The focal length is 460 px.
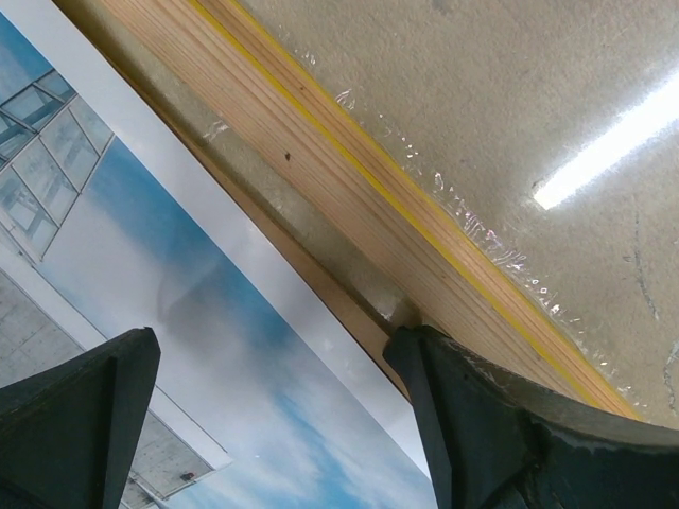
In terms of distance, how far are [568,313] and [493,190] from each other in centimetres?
4.7

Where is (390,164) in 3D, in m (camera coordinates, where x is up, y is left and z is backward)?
(0.025, -0.014, -0.130)

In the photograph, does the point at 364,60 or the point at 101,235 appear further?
the point at 101,235

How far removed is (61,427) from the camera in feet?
0.279

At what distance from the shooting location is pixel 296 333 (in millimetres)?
152

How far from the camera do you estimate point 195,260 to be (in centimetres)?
14.4

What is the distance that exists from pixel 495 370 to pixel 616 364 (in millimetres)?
72

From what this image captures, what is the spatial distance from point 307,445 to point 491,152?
0.406 ft

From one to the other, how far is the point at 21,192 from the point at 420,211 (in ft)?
0.417

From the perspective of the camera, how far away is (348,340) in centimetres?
15.1

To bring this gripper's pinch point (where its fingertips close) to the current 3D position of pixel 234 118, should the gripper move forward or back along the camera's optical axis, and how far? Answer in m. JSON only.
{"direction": "back", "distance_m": 0.020}

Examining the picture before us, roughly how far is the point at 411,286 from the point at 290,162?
5.3 cm

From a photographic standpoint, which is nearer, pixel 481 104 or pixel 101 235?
pixel 481 104

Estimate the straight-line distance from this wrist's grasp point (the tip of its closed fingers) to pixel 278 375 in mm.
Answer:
22

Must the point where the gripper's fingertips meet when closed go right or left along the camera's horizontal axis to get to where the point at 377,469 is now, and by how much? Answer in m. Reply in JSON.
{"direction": "right", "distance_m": 0.033}

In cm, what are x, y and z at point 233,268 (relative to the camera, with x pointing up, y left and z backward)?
(-0.5, 3.4, -14.4)

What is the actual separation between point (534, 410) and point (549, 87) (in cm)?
8.2

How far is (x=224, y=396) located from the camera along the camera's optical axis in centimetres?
16.7

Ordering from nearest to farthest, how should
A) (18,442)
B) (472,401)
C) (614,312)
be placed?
1. (18,442)
2. (472,401)
3. (614,312)

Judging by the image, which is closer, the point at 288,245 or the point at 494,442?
the point at 494,442

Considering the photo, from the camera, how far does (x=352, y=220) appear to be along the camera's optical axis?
136 mm

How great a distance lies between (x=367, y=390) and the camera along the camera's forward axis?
16.0cm

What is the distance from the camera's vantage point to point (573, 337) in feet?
0.486

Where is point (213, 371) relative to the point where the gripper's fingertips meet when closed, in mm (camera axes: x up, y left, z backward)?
(-16, 27, -16)

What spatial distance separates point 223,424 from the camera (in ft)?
0.566

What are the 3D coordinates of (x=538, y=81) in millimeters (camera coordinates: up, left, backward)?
(44, -50, -119)

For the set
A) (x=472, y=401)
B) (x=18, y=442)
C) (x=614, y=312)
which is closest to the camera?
(x=18, y=442)
